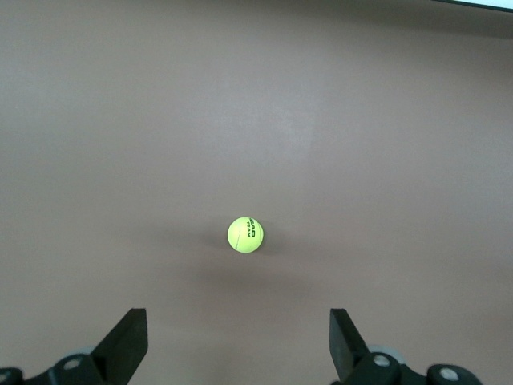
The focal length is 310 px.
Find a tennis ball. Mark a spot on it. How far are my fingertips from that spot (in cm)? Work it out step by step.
Where the fingertips would meet: pixel (239, 313), depth ≈ 16.4 cm
Tennis ball: pixel (246, 234), depth ≈ 55.2 cm
Forward = object depth − fingertip depth = 55.2 − 16.4 = 38.8 cm
Right of the fingertips ≈ -1.2 cm
Down from the fingertips ≈ 0.6 cm
Total distance = √(forward² + right² + down²) = √(38.8² + (-1.2)² + 0.6²) = 38.8 cm
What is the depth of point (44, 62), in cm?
58.6
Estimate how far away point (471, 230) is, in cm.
60.5
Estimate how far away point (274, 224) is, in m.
0.611
